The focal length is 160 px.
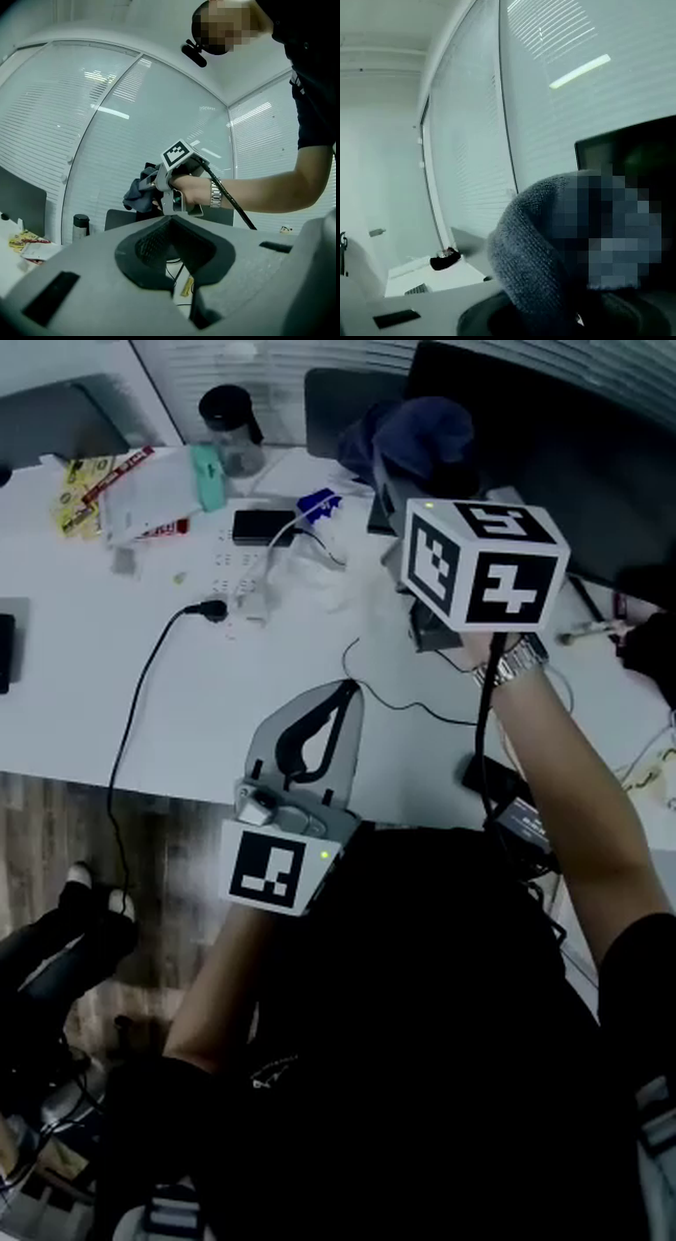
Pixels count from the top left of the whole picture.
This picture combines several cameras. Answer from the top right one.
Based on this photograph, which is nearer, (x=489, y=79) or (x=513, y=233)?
(x=513, y=233)

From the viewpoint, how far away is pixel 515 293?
0.061m

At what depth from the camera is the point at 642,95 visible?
0.647ft

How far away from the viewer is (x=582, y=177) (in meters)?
0.082

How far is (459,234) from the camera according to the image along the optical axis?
40.68 inches

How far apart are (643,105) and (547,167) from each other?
0.860 feet

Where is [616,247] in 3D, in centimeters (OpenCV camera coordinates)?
(5.4, 4.2, 6.1)

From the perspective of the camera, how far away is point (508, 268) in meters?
0.068

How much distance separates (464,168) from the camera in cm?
85.2

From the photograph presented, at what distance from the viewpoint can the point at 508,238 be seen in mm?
76

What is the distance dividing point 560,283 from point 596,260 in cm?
2.4

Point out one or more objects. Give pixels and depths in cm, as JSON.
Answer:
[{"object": "cloth", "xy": [529, 255], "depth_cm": 6.6}]

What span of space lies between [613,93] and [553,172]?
0.227 meters

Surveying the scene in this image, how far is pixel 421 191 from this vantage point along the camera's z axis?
7.528ft

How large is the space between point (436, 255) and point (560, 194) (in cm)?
152.4

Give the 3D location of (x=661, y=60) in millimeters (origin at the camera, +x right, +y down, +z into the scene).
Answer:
(234, -202, 159)

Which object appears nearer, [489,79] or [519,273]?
[519,273]

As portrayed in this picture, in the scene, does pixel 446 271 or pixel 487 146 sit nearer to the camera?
pixel 487 146
